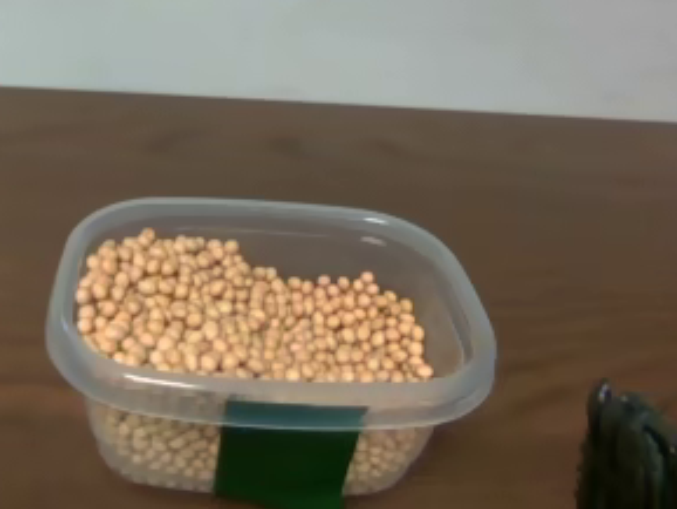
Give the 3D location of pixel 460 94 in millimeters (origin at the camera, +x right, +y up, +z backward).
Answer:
(98, 134, -661)

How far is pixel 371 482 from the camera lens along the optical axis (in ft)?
0.98

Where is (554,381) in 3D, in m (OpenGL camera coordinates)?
(0.100, -0.060, -0.396)

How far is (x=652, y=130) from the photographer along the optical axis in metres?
0.69

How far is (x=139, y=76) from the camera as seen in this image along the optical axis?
589 mm

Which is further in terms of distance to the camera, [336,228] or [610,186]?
[610,186]

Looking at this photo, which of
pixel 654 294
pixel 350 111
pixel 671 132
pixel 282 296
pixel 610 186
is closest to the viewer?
pixel 282 296

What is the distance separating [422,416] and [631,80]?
517 millimetres

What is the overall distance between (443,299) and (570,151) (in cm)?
35.3

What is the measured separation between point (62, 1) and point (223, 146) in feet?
0.56

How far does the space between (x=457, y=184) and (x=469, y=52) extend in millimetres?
146

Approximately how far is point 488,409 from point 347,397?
0.14 metres

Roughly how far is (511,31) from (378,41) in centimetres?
10.7

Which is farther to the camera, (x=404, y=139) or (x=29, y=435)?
(x=404, y=139)

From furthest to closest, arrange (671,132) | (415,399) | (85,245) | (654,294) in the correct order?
(671,132) → (654,294) → (85,245) → (415,399)

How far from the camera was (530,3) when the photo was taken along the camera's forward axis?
24.73 inches

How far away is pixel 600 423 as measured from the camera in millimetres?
102

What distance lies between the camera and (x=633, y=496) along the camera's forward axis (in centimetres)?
9.5

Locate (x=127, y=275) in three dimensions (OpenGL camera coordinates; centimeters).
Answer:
(-8.2, -0.8, -28.7)

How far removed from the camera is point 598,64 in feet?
2.20

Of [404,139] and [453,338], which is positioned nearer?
[453,338]

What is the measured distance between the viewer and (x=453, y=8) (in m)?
0.62

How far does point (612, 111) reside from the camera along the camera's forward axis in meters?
0.70
